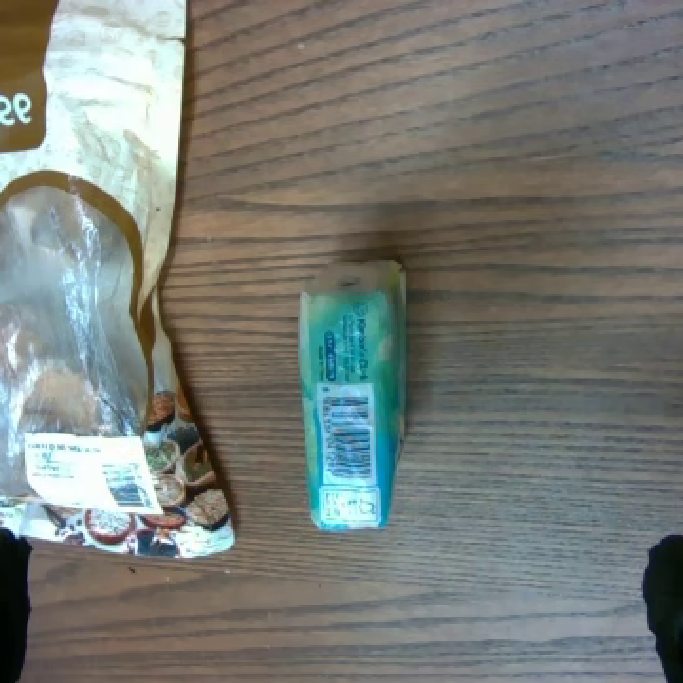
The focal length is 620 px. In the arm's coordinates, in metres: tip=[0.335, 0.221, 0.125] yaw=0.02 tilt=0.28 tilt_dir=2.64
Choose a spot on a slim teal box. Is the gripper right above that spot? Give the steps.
Slim teal box: at (353, 399)
Where the gripper would land: (444, 333)
Gap right in the picture ≈ -0.019 m
Gap up in the picture ≈ -0.006 m
Picture right, in the arm's axes = (cos(yaw), sin(yaw)) = (cos(0.02), sin(0.02)) = (1.000, 0.020)
Picture up, in the arm's axes = (-sin(yaw), cos(yaw)) = (-0.020, 1.000)
Move = gap right × picture right + gap up × picture up = -0.019 × (1.000, 0.020) + (-0.006) × (-0.020, 1.000) = (-0.019, -0.006) m
New position = tip + move = (0.335, 0.221) + (-0.019, -0.006) = (0.316, 0.215) m
Distance to move = √((-0.019)² + (-0.006)²) = 0.01992 m
Lined up (within 0.02 m)? 0.01992 < 0.02, so yes
